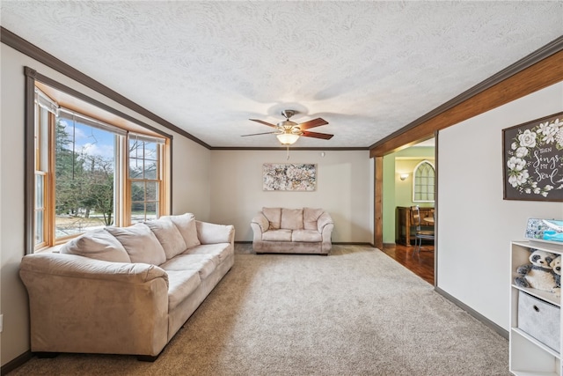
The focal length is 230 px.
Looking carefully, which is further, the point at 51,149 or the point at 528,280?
the point at 51,149

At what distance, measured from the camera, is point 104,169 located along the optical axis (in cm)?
304

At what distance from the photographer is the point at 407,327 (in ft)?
7.45

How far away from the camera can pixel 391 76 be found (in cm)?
211

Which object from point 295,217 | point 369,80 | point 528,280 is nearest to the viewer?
point 528,280

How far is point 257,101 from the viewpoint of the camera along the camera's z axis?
273cm

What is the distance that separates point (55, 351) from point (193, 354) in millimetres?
1033

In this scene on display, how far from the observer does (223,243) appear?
3.77 metres

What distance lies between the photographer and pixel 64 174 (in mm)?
2531

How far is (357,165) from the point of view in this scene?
5.71 meters

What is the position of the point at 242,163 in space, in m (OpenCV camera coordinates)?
(-0.98, -0.62, 5.80)

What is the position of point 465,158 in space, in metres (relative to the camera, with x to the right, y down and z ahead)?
(2.06, -0.32, 2.58)

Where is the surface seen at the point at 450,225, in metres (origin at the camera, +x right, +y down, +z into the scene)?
(2.09, 0.47, 2.86)

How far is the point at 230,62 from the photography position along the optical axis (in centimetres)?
189

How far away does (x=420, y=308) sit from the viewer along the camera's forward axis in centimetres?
263

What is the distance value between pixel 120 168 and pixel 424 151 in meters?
6.28

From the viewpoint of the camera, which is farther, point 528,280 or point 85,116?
point 85,116

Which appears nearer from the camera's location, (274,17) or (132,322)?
(274,17)

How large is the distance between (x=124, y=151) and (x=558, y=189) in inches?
179

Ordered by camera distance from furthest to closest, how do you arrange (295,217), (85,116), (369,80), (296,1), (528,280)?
(295,217), (85,116), (369,80), (528,280), (296,1)

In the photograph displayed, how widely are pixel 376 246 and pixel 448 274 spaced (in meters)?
2.50

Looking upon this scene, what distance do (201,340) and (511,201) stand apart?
300 cm

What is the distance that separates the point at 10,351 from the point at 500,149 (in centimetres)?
429
